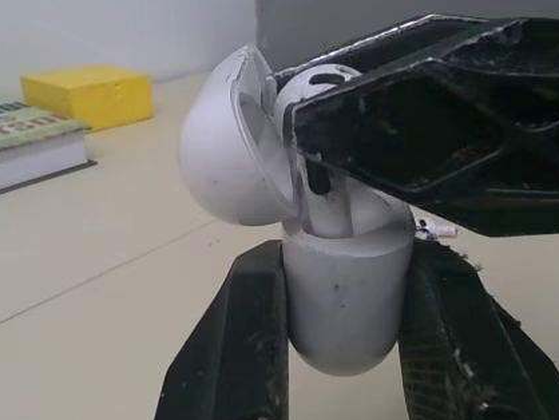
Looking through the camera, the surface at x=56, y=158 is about 44.9 cm away.
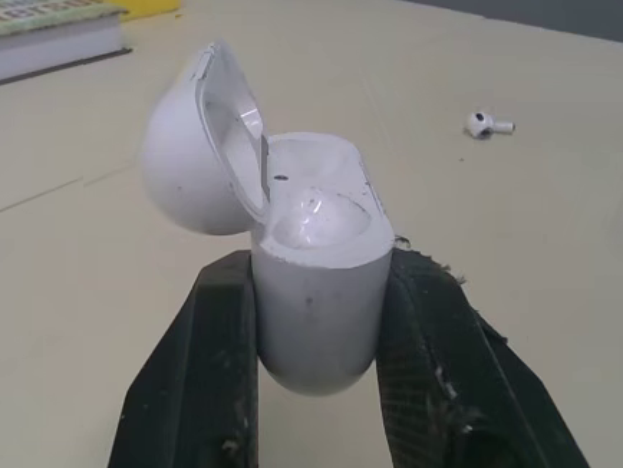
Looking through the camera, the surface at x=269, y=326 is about 8.0 cm away.
